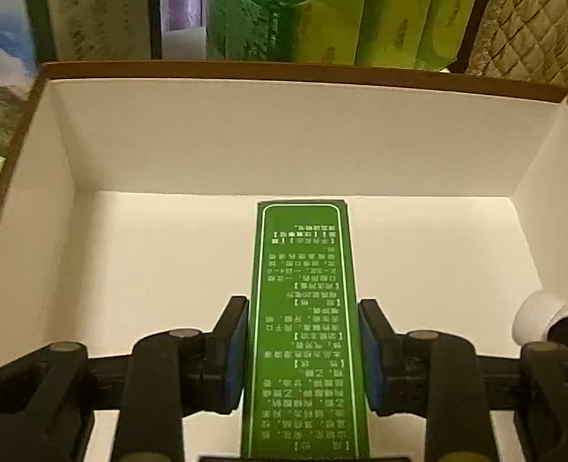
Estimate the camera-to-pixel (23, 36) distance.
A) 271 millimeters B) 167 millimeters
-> A
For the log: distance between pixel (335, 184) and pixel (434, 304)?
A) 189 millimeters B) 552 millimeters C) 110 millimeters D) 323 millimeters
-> C
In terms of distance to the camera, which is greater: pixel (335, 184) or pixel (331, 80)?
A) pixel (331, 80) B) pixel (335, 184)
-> B
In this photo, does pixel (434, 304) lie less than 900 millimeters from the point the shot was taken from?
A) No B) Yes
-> B
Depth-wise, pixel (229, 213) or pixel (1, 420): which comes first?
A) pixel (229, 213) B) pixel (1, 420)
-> B
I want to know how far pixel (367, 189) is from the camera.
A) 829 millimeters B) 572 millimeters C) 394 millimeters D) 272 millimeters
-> C
